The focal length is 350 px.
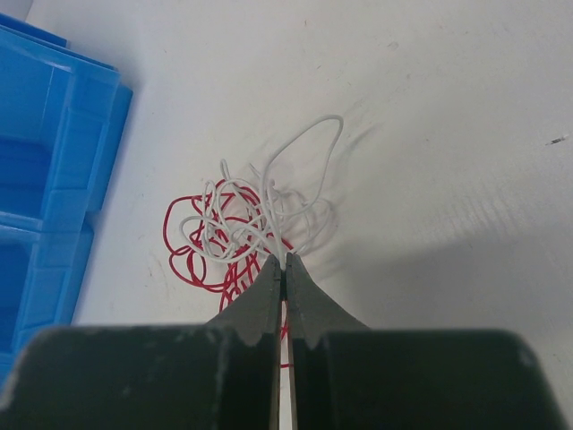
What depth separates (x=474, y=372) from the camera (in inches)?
1.21

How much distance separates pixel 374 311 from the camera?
173mm

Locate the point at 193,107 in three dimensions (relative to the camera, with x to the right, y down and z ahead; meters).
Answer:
(-0.072, -0.086, 0.267)

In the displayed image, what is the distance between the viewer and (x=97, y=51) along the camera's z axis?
373 mm

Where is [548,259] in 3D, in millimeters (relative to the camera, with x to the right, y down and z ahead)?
(99, 15, 131)

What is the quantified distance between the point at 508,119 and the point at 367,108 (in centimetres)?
6.4

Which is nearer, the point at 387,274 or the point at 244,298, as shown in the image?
the point at 244,298

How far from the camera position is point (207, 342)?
0.033 m

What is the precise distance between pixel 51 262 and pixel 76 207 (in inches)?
2.34

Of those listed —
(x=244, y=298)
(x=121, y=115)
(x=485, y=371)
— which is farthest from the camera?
(x=121, y=115)

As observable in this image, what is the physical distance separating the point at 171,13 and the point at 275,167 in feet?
0.599

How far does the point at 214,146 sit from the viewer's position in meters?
0.251

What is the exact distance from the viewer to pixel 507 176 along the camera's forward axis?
14.0cm

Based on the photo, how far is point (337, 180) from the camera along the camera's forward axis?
0.188 metres

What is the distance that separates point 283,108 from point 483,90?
0.358 ft

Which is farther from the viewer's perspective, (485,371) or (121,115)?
(121,115)

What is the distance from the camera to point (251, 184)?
0.734 feet
